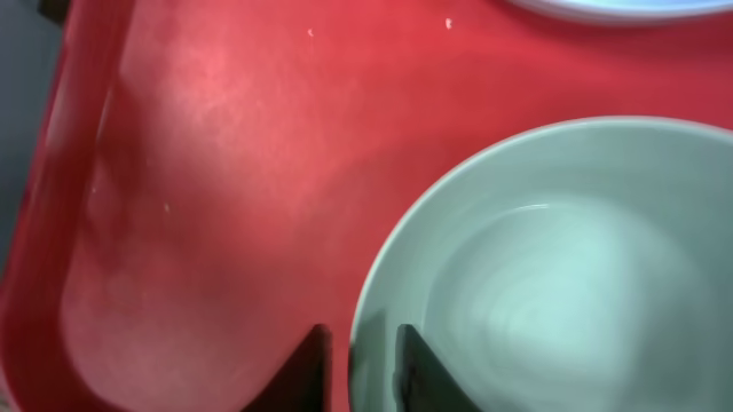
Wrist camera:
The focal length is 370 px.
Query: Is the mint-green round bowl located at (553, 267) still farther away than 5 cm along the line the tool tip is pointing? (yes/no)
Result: No.
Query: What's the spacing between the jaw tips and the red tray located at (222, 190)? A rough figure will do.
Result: 9 cm.
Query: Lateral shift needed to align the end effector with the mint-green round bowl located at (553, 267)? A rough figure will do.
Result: 6 cm right.
